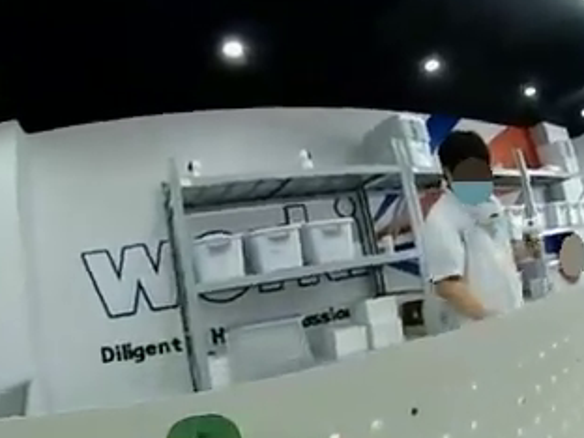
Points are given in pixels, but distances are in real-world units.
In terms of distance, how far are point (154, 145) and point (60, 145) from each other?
68.4 centimetres

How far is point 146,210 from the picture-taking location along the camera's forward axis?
2.544 meters

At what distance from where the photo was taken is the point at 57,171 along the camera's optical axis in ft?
7.823

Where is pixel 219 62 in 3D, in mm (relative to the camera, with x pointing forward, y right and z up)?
(2788, -484, 1186)

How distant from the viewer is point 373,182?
2884 millimetres

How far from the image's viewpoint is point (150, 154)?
2.652 meters

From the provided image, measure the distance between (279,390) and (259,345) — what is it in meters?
1.627

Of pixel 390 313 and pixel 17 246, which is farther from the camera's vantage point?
pixel 390 313

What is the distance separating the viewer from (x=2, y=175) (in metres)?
2.006

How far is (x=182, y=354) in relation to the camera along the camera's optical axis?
2.386 m

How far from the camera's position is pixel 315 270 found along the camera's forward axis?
2.180m

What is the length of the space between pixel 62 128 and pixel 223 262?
1.622m

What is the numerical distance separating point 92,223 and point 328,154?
1856 mm

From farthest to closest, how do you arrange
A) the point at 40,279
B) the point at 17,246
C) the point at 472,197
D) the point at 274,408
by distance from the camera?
the point at 40,279 > the point at 17,246 > the point at 472,197 > the point at 274,408

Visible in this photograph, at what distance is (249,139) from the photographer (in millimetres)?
2947

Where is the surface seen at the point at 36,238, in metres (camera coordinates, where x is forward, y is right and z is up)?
(2.223, -1.668, -0.085)

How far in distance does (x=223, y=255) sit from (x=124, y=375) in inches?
41.89

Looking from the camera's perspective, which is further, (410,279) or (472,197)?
(410,279)

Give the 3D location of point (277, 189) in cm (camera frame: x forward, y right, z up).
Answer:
(258.4, -8.8, 18.8)

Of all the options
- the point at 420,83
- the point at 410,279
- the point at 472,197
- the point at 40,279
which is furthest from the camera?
the point at 420,83

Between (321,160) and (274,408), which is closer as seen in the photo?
(274,408)

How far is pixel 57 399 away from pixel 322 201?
7.740 ft

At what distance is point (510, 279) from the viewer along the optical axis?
1433mm
